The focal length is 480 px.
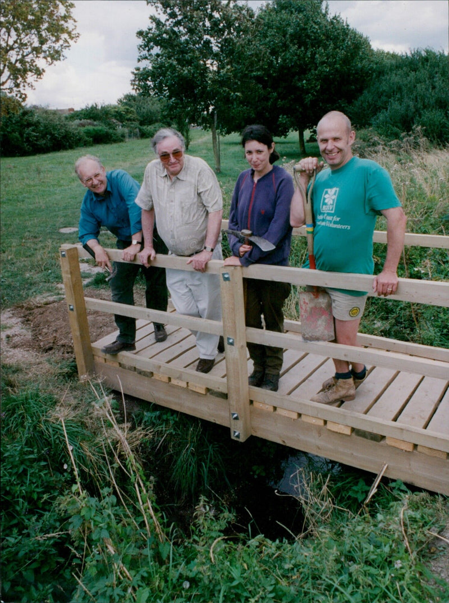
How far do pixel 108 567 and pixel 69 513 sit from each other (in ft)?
1.21

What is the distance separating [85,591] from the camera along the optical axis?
8.77ft

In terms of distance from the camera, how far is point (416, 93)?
55.5 feet

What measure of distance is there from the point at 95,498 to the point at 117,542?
270 millimetres

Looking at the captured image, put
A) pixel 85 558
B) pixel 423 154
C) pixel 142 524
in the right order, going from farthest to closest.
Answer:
pixel 423 154, pixel 142 524, pixel 85 558

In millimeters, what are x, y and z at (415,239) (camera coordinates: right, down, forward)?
(1388, -450, 3506)

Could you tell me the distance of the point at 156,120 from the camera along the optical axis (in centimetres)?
3084

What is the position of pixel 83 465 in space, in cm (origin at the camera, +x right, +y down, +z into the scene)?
(-107, 125, 368)

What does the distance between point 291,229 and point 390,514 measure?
1.79 meters

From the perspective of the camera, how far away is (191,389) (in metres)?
3.82

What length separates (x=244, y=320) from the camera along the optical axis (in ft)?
10.6

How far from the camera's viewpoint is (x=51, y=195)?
15297mm

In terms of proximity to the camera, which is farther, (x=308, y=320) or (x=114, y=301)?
(x=114, y=301)

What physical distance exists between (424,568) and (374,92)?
2081 cm

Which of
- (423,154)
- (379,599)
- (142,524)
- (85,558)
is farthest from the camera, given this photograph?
(423,154)

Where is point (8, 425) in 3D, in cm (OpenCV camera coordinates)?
(-170, 98, 380)

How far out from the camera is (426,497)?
9.31 ft

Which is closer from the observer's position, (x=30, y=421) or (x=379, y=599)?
(x=379, y=599)

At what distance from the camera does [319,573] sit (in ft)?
7.95

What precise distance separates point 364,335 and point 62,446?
256cm

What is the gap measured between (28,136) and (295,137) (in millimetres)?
16538

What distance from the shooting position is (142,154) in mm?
23172
